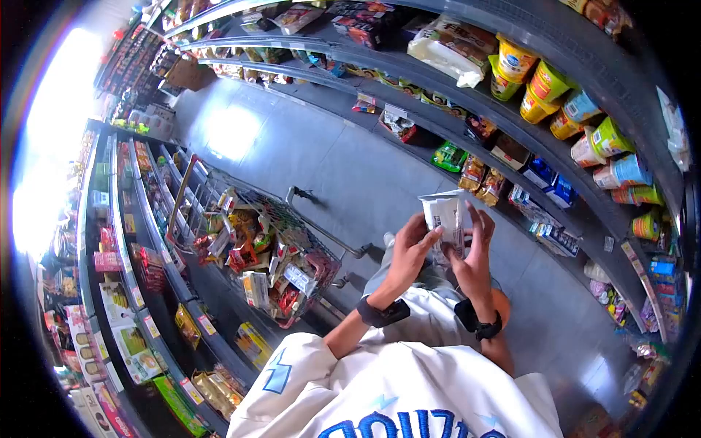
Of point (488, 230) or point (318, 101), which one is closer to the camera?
point (488, 230)

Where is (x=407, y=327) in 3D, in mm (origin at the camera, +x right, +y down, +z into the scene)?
(92, 198, 381)

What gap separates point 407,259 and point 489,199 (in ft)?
2.937

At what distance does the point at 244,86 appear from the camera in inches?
70.35

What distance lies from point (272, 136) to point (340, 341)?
209.1 centimetres

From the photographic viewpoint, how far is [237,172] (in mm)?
2079

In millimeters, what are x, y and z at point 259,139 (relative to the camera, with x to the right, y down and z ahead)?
(-1014, -847, 2017)

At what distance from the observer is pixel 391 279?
322 mm

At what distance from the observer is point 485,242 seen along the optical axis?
316mm

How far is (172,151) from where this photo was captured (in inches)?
75.97

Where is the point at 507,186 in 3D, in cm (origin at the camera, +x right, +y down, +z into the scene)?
(81.3, -19.8, 101.4)

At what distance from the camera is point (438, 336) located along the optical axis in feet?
1.202

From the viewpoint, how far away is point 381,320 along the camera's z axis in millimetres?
384

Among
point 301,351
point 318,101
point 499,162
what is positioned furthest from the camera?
point 318,101

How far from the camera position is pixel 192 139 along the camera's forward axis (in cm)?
236.4

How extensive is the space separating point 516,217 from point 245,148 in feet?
8.142

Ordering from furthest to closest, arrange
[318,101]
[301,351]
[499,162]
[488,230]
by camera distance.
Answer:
1. [318,101]
2. [499,162]
3. [488,230]
4. [301,351]

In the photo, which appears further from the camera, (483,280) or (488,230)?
(488,230)

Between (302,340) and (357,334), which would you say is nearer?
(302,340)

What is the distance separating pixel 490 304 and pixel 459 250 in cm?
10.7

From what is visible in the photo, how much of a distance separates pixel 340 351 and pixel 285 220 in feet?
2.348

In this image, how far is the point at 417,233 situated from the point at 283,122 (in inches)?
76.40

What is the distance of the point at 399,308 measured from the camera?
379 millimetres
